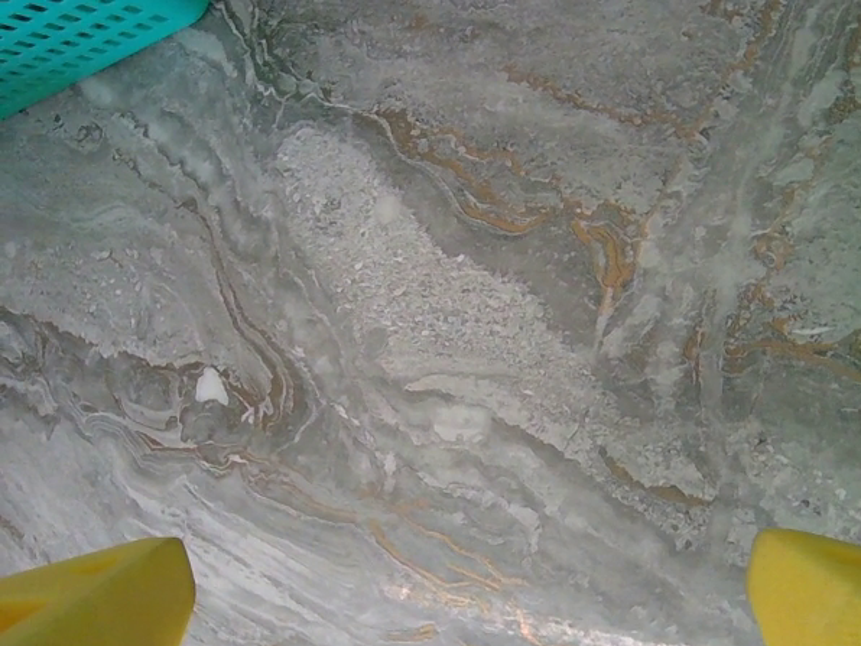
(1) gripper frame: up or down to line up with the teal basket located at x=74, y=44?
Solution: up
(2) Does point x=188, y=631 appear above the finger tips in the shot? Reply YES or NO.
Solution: NO
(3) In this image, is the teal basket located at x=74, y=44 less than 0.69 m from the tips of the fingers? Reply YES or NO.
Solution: YES
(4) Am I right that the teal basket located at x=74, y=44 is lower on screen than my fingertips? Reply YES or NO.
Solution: NO
